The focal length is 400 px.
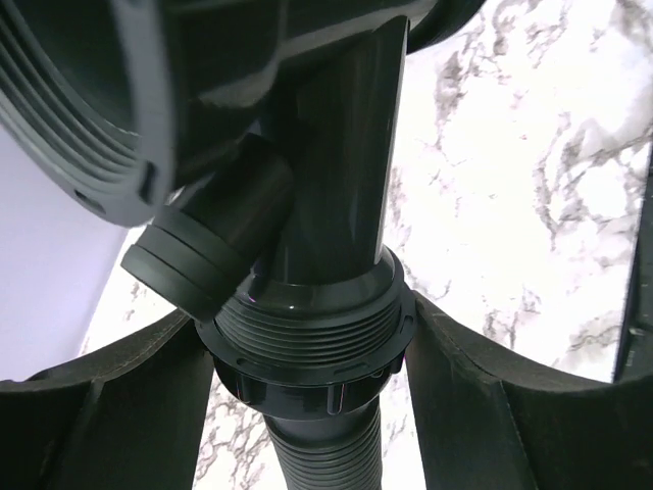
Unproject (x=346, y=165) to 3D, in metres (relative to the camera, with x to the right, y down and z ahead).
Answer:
(0.004, -0.018, 0.085)

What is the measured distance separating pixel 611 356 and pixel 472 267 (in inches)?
5.35

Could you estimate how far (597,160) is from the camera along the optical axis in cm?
37.8

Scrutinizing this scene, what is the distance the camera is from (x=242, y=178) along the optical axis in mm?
76

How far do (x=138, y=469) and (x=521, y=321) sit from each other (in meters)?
0.36

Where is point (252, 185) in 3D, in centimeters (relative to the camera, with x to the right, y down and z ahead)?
(-1.5, -1.2, 7.7)

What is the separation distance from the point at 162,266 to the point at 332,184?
3.8 centimetres

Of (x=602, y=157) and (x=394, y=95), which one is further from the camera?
(x=602, y=157)

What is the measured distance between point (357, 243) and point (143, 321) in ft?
1.98

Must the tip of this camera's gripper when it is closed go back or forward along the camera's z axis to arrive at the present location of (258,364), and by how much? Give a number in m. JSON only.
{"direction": "back", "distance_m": 0.048}

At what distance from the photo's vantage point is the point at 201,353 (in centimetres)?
12.2

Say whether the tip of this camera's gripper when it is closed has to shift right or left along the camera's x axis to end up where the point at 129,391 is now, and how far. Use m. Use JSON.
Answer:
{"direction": "left", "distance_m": 0.033}

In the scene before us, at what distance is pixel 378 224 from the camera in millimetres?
98

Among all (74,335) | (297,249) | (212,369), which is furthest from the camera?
(74,335)

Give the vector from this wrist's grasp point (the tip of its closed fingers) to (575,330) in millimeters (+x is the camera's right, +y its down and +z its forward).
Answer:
(221, 51, 195)

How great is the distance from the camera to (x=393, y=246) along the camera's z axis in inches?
17.75

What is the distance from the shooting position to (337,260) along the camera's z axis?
0.313 feet

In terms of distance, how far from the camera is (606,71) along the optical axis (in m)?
0.40

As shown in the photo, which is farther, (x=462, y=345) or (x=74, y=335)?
(x=74, y=335)

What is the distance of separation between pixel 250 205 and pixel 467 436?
63mm

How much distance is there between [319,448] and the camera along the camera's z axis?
0.13m

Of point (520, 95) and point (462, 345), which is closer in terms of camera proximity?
point (462, 345)

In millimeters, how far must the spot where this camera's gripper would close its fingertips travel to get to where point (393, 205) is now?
336

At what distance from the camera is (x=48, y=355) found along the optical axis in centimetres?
63.2

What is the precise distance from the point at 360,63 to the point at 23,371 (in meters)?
0.75

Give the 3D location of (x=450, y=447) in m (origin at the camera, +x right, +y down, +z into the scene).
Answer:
(0.028, 0.045, 0.091)

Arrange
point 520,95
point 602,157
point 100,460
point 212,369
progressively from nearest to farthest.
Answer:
point 100,460
point 212,369
point 602,157
point 520,95
